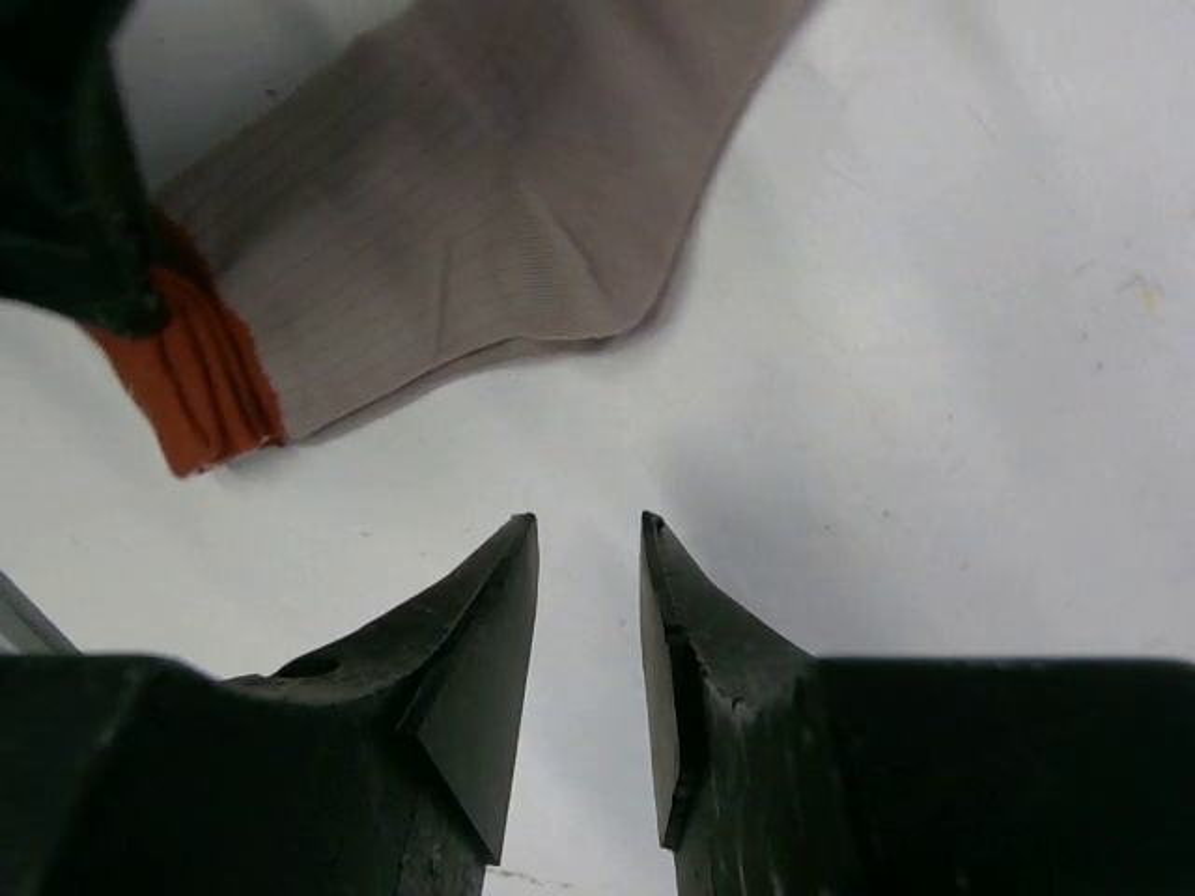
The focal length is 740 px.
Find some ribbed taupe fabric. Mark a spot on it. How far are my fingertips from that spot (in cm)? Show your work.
Where the fingertips would meet: pixel (586, 535), depth ≈ 14.9 cm
Ribbed taupe fabric: pixel (482, 182), depth ≈ 19.6 cm
Forward = object depth - fingertip depth = 19.6 - 14.9 = 4.7 cm
Right of the fingertips ≈ -3.0 cm
Down from the fingertips ≈ -8.9 cm
Distance = √(forward² + right² + down²) = √(4.7² + (-3.0)² + (-8.9)²) = 10.5 cm
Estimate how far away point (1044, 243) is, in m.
0.194
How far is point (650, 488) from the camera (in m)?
0.219
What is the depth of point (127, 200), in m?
0.162
